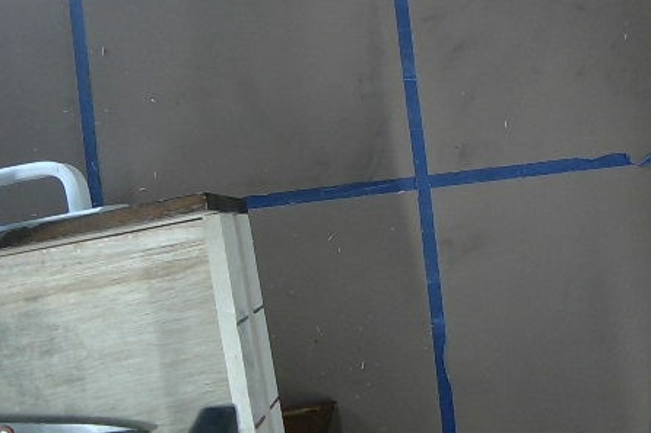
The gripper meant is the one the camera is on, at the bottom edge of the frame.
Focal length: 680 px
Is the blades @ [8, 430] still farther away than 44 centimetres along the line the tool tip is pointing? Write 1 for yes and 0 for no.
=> 0
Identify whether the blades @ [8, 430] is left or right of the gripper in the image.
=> Left.
